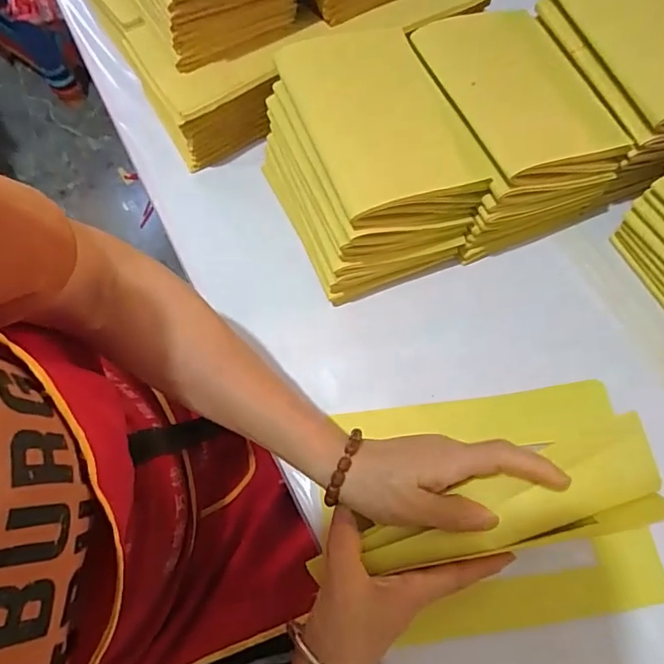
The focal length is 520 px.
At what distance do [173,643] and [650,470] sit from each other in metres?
0.383

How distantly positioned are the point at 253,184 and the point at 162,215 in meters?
0.093

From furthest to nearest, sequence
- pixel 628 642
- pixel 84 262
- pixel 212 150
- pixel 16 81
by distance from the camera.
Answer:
pixel 16 81 > pixel 212 150 > pixel 628 642 > pixel 84 262

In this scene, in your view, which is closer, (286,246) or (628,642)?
(628,642)

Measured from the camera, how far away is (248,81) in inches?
17.86

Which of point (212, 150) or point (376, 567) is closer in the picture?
point (376, 567)

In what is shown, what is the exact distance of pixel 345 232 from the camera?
1.205ft

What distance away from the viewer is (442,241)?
1.389 ft

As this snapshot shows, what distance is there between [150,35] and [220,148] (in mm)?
108

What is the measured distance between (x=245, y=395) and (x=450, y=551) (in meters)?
0.160

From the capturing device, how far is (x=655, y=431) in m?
0.406

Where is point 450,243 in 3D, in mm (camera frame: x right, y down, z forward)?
(98, -73, 431)

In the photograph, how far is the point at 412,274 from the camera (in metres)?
0.451

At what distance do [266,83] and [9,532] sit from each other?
1.320 feet

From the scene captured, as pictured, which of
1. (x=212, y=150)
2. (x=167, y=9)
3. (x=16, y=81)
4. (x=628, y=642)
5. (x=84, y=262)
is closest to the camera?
(x=84, y=262)

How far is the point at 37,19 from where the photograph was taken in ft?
3.621

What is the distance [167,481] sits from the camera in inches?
16.75

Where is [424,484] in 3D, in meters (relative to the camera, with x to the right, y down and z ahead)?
(0.056, 0.092, 0.314)

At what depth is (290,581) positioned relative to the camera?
17.57 inches

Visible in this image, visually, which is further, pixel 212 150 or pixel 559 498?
pixel 212 150

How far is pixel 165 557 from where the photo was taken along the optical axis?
1.358ft

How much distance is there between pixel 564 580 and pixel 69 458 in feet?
1.086

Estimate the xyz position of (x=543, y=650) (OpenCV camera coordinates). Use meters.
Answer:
(0.140, 0.210, 0.344)
